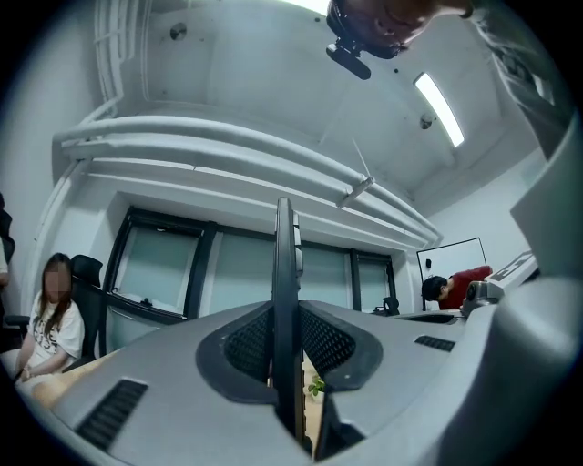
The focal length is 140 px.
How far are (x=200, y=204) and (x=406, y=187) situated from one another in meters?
3.787

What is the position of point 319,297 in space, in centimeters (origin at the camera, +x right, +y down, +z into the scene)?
(29.6, 67.9, 136.2)

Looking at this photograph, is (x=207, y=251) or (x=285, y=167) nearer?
(x=285, y=167)

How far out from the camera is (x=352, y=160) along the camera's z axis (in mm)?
2028

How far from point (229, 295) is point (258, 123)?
2008mm

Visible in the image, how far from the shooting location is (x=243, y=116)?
1419 millimetres

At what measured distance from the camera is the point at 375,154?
6.358 ft

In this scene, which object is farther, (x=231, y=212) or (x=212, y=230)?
(x=212, y=230)

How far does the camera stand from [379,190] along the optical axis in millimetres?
1011

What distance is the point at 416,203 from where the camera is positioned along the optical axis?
2.604 metres

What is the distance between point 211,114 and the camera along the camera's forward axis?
1.231 meters

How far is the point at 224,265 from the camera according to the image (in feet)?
3.847

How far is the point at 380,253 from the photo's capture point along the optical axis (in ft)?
6.193

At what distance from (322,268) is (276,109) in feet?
6.718

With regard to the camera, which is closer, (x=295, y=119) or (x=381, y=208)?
(x=381, y=208)

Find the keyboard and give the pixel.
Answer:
[284,274]

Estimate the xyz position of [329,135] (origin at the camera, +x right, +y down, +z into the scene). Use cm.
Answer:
(55.9, -144.7, 173.5)

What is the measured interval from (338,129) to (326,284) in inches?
82.31
